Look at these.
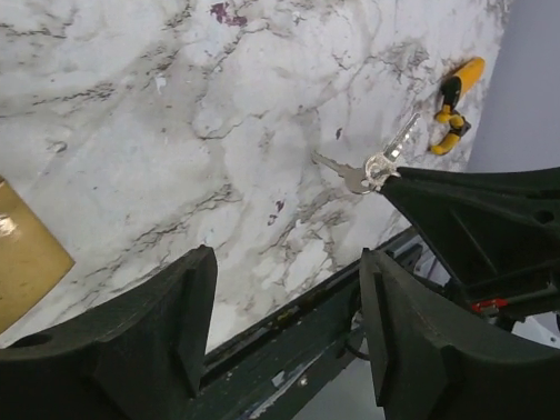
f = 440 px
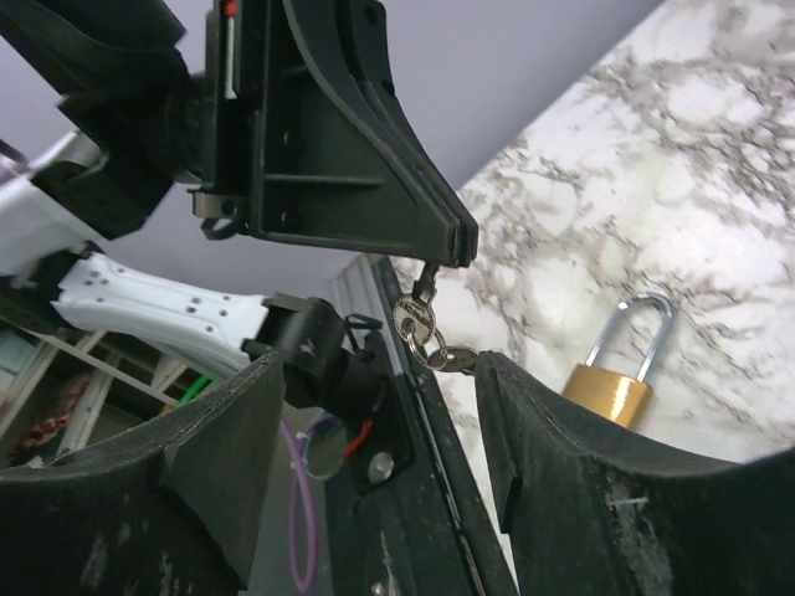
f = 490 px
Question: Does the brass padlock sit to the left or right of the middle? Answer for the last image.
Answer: right

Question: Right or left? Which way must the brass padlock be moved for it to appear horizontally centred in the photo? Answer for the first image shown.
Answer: right

